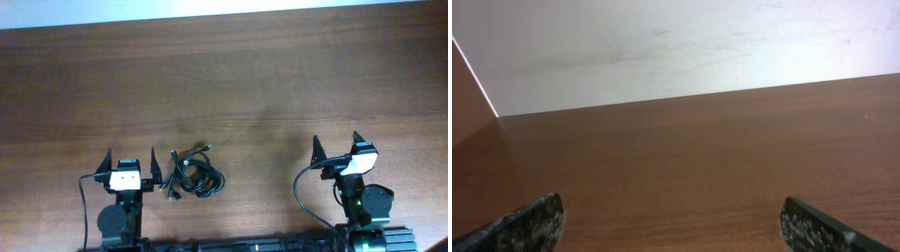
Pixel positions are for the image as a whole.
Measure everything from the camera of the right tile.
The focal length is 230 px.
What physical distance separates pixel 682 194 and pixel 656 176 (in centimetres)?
6.0

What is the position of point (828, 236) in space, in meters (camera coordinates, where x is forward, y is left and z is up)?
(0.069, -0.047, -0.034)

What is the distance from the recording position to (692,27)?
0.544 meters

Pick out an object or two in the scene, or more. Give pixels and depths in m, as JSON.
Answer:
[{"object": "pale wall", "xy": [676, 49], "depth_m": 0.570}]

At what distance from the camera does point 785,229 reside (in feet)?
0.309

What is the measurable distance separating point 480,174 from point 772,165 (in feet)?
1.751

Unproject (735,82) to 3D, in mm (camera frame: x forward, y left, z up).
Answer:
(610, -160, 119)

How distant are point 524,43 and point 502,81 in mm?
138

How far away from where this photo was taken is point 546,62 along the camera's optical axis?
593mm

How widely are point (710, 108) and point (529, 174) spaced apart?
1.308 ft

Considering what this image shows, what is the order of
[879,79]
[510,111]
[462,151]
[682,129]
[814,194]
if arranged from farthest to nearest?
[510,111]
[879,79]
[462,151]
[682,129]
[814,194]

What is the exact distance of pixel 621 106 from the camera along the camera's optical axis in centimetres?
62.5

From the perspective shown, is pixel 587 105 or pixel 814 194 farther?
pixel 587 105

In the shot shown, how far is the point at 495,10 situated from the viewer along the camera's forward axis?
1.753 feet

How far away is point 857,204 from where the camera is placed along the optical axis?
10.89 inches

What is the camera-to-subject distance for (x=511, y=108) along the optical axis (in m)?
0.663

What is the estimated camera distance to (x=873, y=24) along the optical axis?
0.533 meters

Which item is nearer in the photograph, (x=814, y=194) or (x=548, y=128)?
(x=814, y=194)
